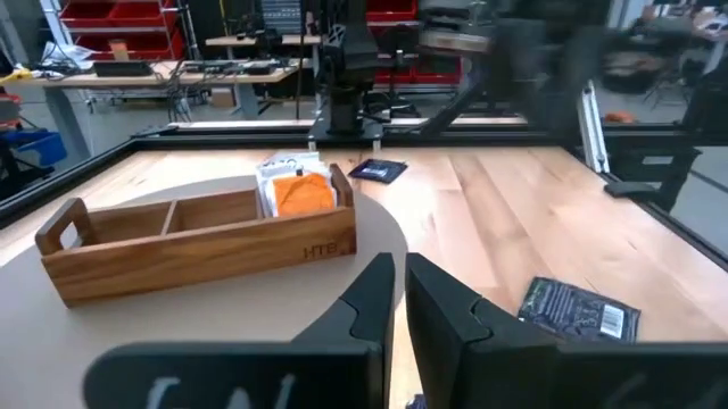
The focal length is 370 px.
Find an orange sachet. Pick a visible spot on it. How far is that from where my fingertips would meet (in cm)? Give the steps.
Where the fingertips would meet: at (401, 272), depth ≈ 11.0 cm
Orange sachet: at (304, 193), depth ≈ 34.5 cm
Ahead = object depth - fingertip depth = 34.5 - 11.0 = 23.5 cm
Right of the fingertips ≈ -6.9 cm
Down from the fingertips ≈ -3.2 cm
Total distance = sqrt(ahead^2 + right^2 + down^2) = sqrt(23.5^2 + (-6.9)^2 + (-3.2)^2) = 24.7 cm
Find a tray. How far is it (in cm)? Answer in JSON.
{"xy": [165, 244], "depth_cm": 29.1}
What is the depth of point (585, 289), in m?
0.301
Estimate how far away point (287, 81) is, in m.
1.822
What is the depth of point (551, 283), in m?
0.301
